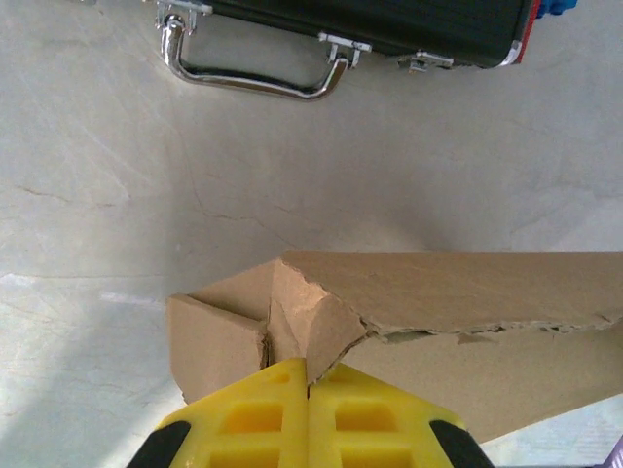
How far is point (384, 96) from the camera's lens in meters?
0.276

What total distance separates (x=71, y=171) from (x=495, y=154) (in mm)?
325

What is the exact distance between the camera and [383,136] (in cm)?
28.7

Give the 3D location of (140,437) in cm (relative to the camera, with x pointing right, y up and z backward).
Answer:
(-13.1, -16.0, -30.0)

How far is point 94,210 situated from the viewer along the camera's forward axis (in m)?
0.233

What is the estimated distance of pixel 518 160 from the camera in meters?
0.344

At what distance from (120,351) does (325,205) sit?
0.597 feet

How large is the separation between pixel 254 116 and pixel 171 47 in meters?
0.065

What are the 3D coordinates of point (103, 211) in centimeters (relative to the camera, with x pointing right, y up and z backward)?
(-12.5, 1.5, -23.5)

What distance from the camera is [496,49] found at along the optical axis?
22.0 cm

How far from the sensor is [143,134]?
229 mm

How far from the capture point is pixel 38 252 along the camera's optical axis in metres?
0.230

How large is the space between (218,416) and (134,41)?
0.713ft

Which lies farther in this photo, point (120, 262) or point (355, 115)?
point (355, 115)

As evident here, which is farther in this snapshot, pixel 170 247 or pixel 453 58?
pixel 170 247

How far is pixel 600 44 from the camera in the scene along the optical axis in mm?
332

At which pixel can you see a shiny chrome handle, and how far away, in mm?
(253, 82), 232 mm
